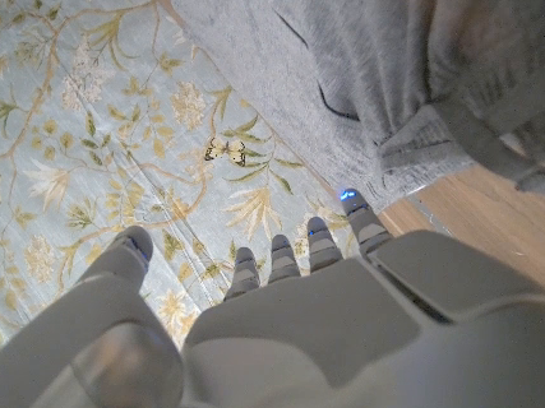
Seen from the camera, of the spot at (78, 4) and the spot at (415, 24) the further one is the spot at (78, 4).
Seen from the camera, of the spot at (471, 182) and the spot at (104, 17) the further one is the spot at (104, 17).
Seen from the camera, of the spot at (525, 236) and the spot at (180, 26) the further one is the spot at (180, 26).
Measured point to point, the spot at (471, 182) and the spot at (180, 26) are fifty-nine centimetres apart.
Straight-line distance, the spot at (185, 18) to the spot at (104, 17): twenty-four centimetres.
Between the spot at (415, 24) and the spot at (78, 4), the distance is seventy-four centimetres.
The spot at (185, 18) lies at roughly forty-nine centimetres from the camera.
